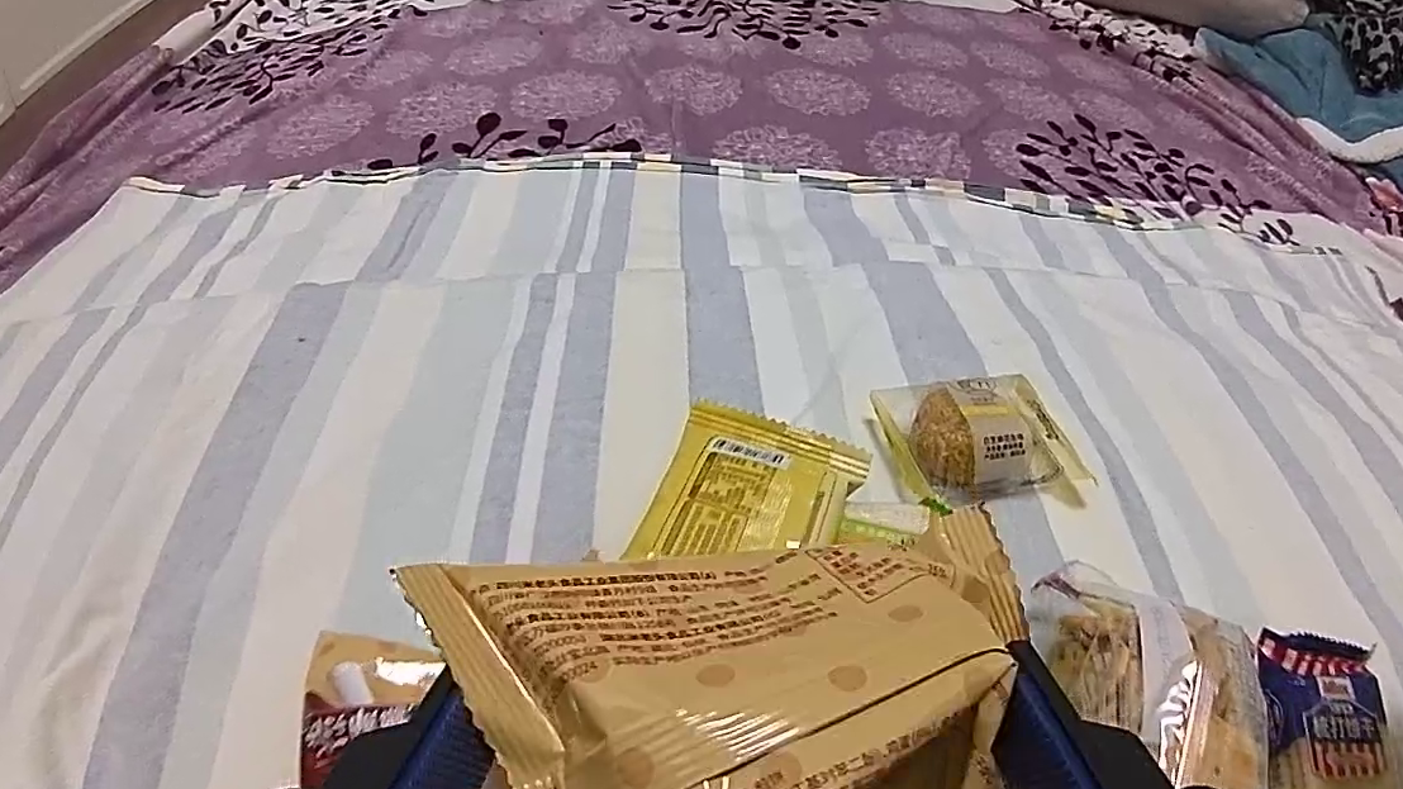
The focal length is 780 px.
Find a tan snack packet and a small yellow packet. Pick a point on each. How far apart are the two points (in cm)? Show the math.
Tan snack packet: pixel (673, 717), depth ≈ 9.4 cm
Small yellow packet: pixel (750, 483), depth ≈ 20.3 cm
Gap in the image plane ≈ 2.8 cm
Depth gap = 20.3 - 9.4 = 10.9 cm
Straight-line distance = √(gap in the image plane² + depth gap²) = √(2.8² + 10.9²) = 11.3 cm
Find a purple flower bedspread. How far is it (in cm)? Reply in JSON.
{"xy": [827, 53], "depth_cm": 71.5}
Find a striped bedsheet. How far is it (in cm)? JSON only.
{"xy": [75, 569], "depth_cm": 20.4}
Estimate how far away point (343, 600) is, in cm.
21.2
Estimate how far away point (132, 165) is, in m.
0.524
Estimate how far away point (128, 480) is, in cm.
23.6
